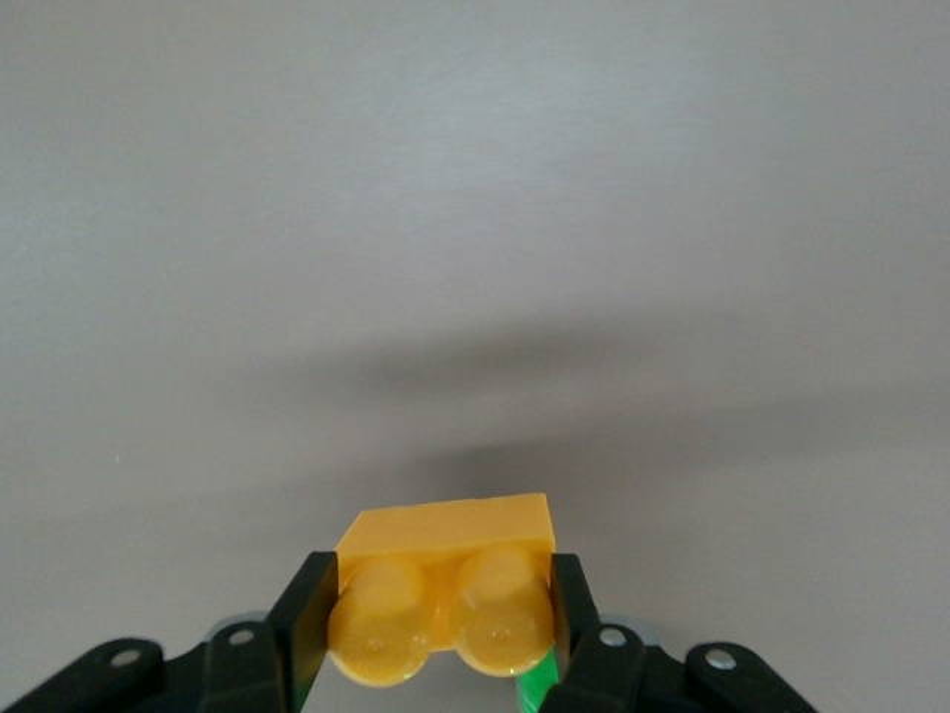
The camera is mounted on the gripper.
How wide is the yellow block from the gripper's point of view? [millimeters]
52
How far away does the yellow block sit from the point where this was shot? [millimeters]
151
